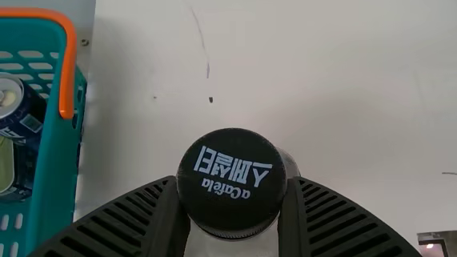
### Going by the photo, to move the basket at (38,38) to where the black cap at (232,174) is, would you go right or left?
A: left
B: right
B: right

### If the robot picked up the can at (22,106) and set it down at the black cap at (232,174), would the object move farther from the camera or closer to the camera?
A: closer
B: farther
A: closer

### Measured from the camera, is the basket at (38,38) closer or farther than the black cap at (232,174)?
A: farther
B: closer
A: farther

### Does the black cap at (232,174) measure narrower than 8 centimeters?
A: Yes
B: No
A: Yes

